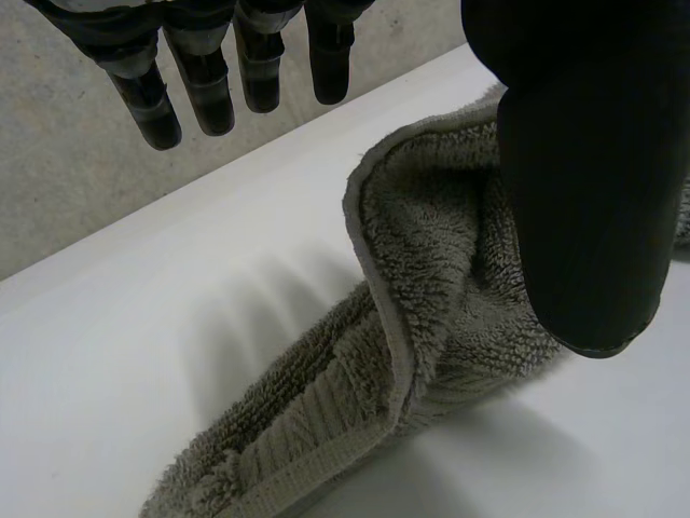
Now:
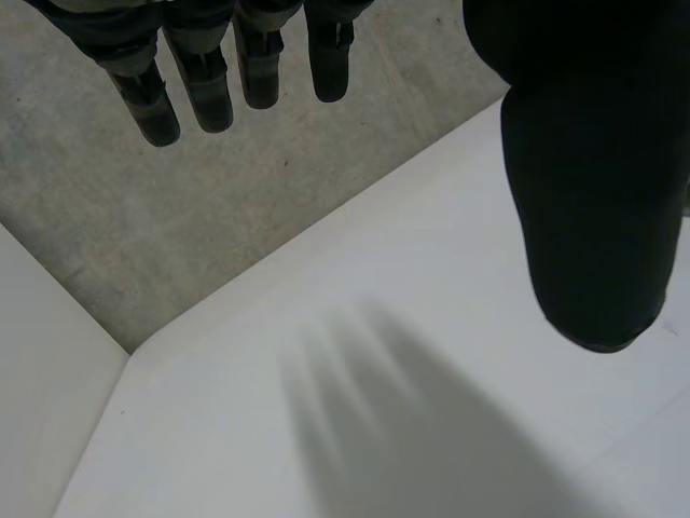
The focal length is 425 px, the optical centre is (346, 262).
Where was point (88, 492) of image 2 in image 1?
out of view
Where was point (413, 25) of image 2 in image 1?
out of view
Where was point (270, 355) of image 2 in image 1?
[80, 336]
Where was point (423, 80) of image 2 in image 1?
[299, 54]
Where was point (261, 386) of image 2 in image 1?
[60, 373]
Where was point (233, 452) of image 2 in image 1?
out of view
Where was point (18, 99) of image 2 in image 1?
out of view
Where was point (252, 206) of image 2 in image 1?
[93, 165]
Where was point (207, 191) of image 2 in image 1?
[31, 140]
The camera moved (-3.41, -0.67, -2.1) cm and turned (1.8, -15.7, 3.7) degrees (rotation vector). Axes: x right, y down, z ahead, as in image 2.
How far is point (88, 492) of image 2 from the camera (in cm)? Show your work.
Same point in image 1: out of view, so can't triangulate
Depth ≈ 34.4 cm
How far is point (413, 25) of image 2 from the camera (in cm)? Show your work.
Same point in image 1: out of view, so can't triangulate
Depth ≈ 62.3 cm
